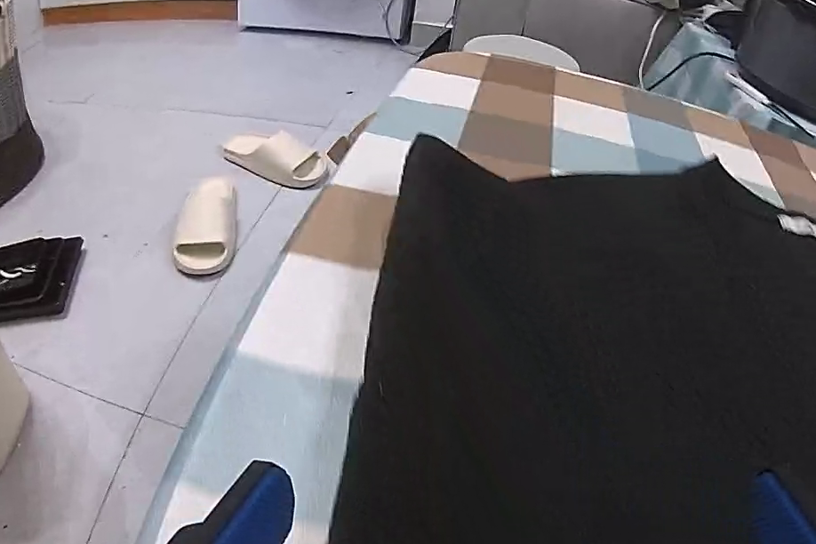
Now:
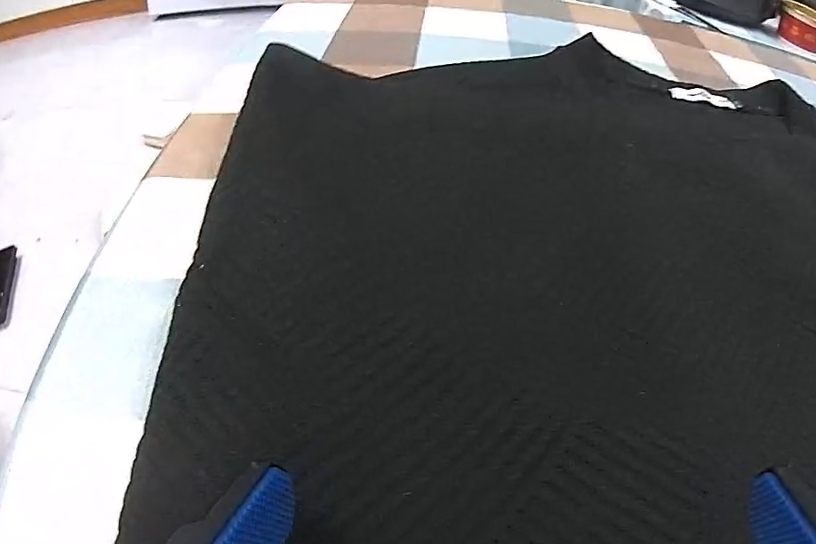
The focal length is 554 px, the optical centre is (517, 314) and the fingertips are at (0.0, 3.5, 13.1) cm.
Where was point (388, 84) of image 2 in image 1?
[531, 191]
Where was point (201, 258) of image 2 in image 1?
[367, 362]
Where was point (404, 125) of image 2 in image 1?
[547, 237]
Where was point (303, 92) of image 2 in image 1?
[458, 196]
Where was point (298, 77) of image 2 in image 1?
[452, 178]
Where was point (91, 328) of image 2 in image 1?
[240, 411]
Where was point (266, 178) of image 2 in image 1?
[425, 282]
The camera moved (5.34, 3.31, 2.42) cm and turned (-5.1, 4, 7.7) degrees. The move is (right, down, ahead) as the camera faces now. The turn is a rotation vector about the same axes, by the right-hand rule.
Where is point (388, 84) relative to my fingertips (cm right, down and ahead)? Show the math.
In image 1: (531, 191)
Lens distortion: too large to triangulate
Estimated depth ≈ 31.0 cm
Right of the camera ≈ -7.9 cm
Down from the camera ≈ -14.0 cm
Offset = (right, down, depth) − fingertips = (-7.9, -14.0, 31.0) − (0.0, 3.5, 13.1) = (-7.9, -17.5, 17.9) cm
Would closing now pinch that exact spot? no
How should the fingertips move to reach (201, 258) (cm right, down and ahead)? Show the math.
In image 1: (367, 362)
Lens distortion: too large to triangulate
Estimated depth ≈ 19.4 cm
Right of the camera ≈ -12.6 cm
Down from the camera ≈ -2.2 cm
Offset = (right, down, depth) − fingertips = (-12.6, -2.2, 19.4) − (0.0, 3.5, 13.1) = (-12.6, -5.7, 6.3) cm
Would closing now pinch that exact spot? no
